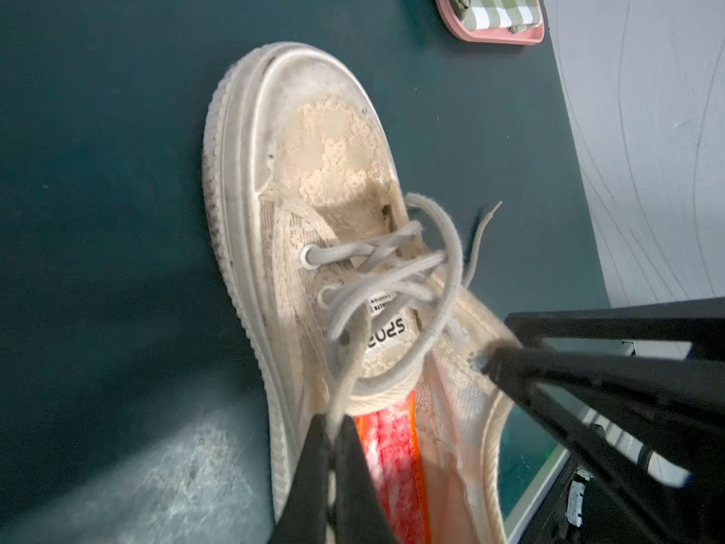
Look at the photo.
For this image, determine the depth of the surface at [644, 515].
4.4 inches
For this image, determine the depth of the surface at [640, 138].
18.2 inches
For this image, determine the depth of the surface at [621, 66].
17.7 inches
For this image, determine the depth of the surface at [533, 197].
14.0 inches
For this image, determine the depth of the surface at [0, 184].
3.6 inches
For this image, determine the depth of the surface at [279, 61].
4.9 inches
